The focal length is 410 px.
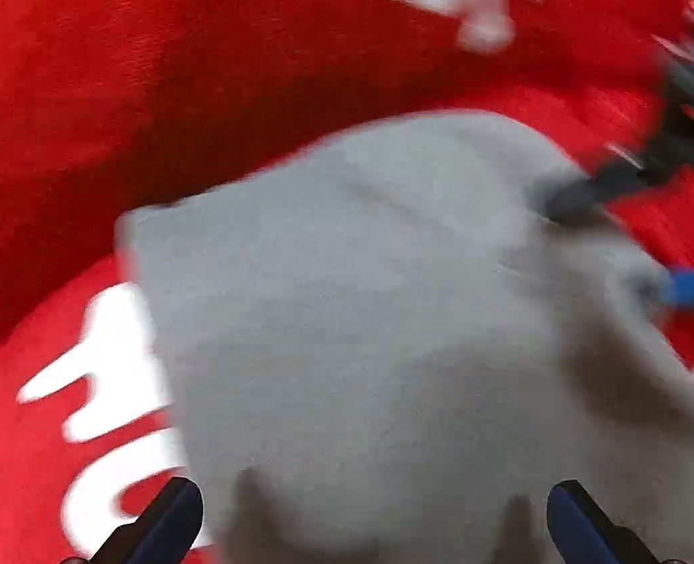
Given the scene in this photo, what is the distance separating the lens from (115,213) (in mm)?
231

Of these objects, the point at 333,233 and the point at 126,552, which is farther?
the point at 333,233

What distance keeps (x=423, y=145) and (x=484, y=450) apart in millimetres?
181

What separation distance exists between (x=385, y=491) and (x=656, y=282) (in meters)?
0.162

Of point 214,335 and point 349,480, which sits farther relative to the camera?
point 214,335

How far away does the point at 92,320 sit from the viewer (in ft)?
0.798

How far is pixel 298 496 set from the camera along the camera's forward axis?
0.159 meters

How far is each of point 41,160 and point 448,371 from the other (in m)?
0.240

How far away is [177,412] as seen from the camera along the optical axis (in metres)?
0.184

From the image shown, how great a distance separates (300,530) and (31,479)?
0.192 metres

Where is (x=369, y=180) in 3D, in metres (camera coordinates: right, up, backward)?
(0.013, 0.061, -0.244)

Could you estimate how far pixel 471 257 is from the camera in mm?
212

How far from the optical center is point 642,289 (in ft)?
0.549

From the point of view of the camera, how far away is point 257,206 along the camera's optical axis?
24.2cm

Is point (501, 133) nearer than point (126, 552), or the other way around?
point (126, 552)

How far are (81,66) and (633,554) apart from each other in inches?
10.70

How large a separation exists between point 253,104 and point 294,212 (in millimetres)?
69

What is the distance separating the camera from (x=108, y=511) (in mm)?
174

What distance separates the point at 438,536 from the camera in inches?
5.69

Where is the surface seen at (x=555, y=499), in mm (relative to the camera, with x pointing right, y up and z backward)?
(56, -56, -89)

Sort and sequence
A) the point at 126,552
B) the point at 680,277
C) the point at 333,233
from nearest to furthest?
the point at 126,552 < the point at 680,277 < the point at 333,233

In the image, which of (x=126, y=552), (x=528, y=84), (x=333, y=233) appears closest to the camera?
(x=126, y=552)

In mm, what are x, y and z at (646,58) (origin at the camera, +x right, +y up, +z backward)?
(277, 238, -284)
